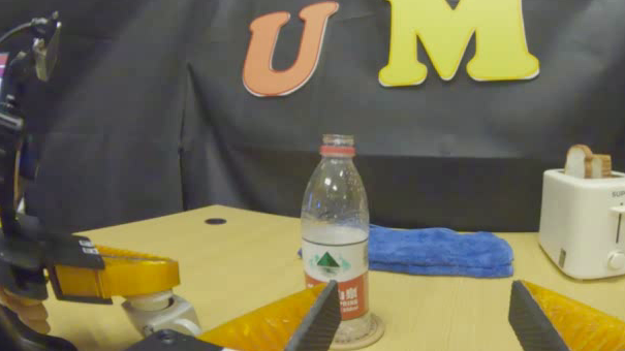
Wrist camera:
Prompt: quick check: the spot at pixel x=356, y=56 or the spot at pixel x=153, y=71 closer to cam?
Response: the spot at pixel x=356, y=56

Prompt: The spot at pixel x=252, y=346 or the spot at pixel x=349, y=43: which one is farther away from the camera?
Response: the spot at pixel x=349, y=43

Prompt: Order the spot at pixel x=504, y=257 and the spot at pixel x=310, y=106 by distance to the camera: which is closest?
Response: the spot at pixel x=504, y=257

Prompt: Quick one: depth of the spot at pixel x=604, y=149?
Response: ~422 mm

